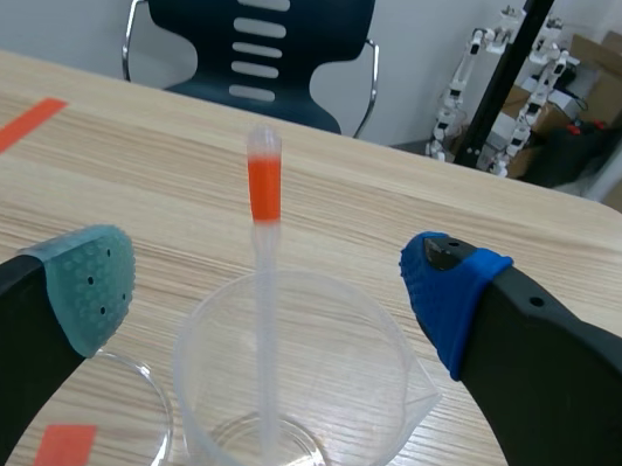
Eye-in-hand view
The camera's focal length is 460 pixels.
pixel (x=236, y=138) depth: 40.5 centimetres
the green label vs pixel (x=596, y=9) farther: Green label not visible
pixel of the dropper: (x=264, y=307)
